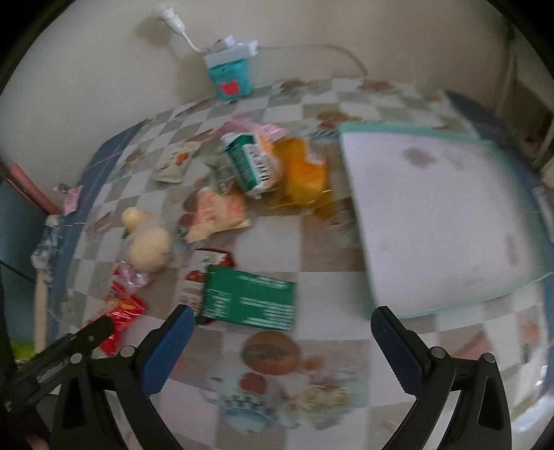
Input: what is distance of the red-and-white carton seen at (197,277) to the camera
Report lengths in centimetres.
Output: 18.1
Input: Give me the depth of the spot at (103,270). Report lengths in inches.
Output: 9.5
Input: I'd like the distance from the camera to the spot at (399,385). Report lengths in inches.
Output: 5.1
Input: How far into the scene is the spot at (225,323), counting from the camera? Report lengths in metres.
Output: 0.184
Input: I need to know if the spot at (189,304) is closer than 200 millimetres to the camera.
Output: Yes.
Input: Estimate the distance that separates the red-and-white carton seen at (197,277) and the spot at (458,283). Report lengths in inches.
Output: 10.0
